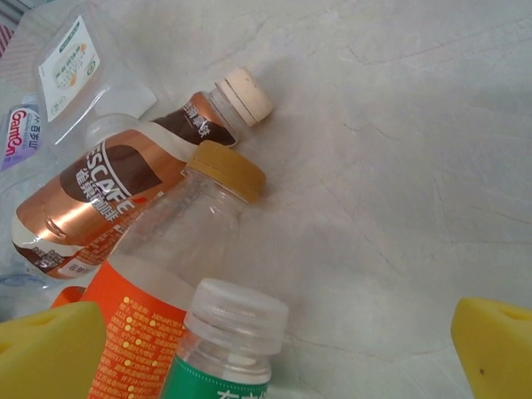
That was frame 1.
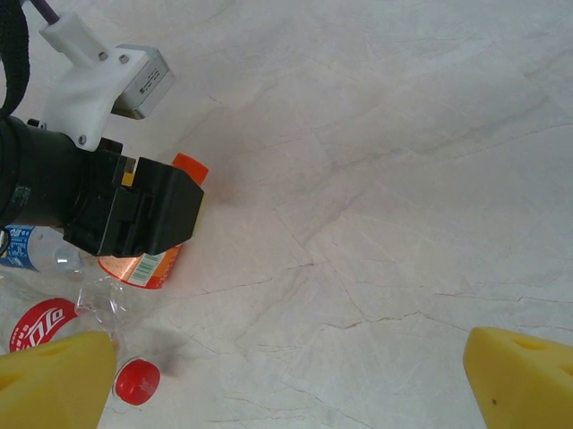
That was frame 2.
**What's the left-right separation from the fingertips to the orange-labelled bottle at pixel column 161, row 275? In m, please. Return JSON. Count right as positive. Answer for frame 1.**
{"right_m": -0.050}

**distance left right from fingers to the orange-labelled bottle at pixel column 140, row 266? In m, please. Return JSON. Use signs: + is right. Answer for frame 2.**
{"right_m": -0.114}

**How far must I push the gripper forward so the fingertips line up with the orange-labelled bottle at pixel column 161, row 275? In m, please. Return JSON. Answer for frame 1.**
{"estimate_m": 0.052}

